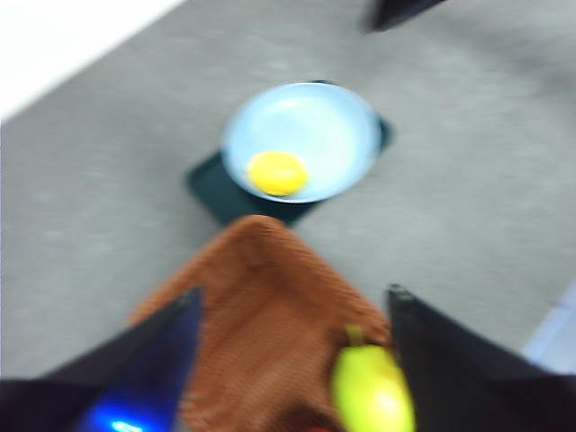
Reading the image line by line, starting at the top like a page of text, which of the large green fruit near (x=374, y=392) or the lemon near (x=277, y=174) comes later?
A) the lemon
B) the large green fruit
B
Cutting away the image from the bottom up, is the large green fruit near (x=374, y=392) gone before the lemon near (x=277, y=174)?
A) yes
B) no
A
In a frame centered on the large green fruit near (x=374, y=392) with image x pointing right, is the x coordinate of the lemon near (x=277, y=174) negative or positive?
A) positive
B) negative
B
